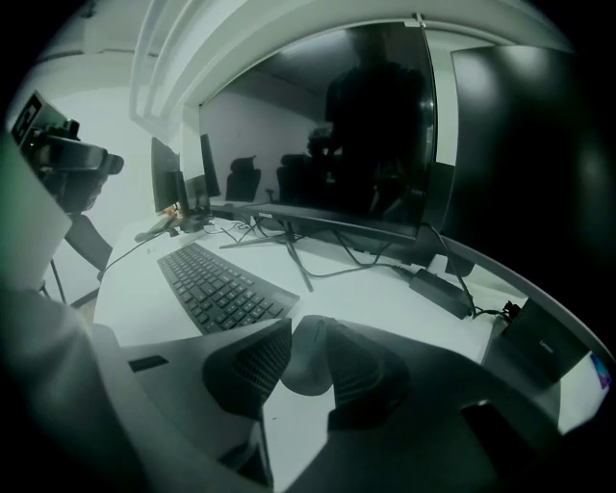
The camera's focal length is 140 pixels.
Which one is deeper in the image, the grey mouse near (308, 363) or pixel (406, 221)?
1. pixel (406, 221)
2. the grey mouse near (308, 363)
1.
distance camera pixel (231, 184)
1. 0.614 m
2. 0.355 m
2.
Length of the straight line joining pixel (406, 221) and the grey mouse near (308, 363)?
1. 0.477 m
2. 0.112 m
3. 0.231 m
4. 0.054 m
3.
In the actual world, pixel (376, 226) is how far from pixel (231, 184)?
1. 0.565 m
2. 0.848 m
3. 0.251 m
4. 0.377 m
4.
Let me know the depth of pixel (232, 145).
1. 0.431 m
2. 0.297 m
2.
